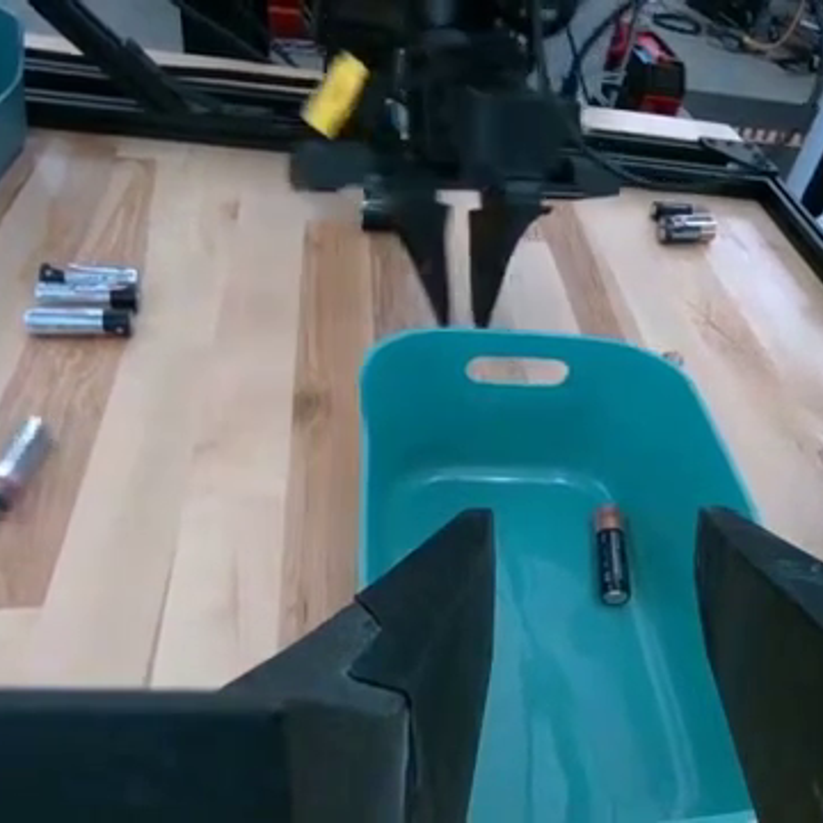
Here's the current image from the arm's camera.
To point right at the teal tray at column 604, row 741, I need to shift 2.2cm to the right and 15.9cm down.
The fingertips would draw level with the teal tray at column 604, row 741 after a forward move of 12.4cm.
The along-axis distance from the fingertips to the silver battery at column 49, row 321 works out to 27.8cm.
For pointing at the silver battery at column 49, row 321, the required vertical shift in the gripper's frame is down.
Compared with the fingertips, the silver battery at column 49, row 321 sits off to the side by 25.5cm to the left.
